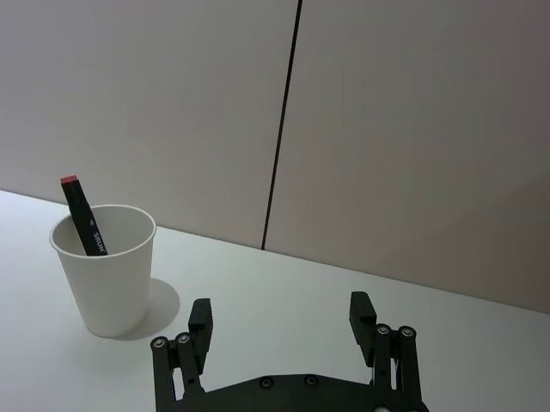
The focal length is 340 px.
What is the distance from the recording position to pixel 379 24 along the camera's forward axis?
348 millimetres

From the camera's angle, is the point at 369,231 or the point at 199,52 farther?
the point at 369,231

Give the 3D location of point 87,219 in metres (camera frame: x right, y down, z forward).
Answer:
(-0.178, 0.012, 0.321)

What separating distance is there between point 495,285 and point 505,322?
0.050 m

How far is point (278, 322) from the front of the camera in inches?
15.76

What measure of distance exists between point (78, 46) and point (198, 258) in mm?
309

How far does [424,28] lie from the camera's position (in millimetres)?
341

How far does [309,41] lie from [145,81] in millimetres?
208

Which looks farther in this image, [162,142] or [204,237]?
[204,237]

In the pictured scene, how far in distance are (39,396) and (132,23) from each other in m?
0.398

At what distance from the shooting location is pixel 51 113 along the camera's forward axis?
466 millimetres

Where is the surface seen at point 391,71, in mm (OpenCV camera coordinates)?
(128, -146, 365)

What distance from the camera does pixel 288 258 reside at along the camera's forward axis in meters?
0.492

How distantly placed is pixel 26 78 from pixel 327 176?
0.421 metres

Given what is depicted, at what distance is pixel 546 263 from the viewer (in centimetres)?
42.8

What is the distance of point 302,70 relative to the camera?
382 mm

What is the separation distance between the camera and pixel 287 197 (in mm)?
457

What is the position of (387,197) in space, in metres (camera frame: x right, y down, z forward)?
(0.145, -0.011, 0.430)

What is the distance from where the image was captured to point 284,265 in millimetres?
479

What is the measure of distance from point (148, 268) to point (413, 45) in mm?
355
